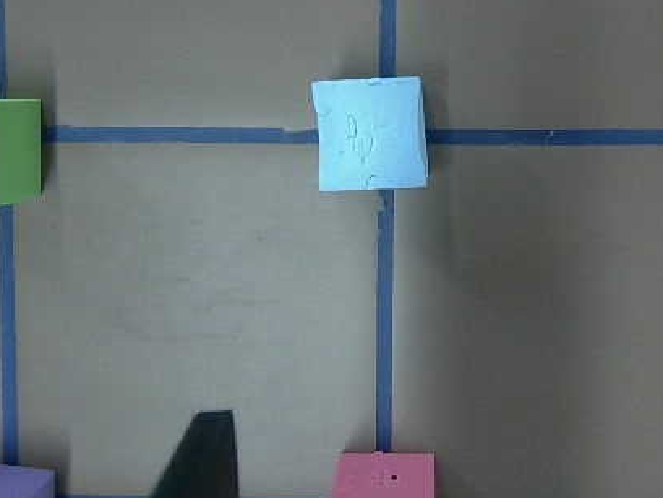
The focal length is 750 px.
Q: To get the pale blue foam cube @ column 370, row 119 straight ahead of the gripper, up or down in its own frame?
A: up
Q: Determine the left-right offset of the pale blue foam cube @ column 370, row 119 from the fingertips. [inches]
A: 1.2 inches to the left
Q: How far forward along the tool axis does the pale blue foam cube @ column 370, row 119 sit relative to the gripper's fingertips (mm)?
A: 248 millimetres
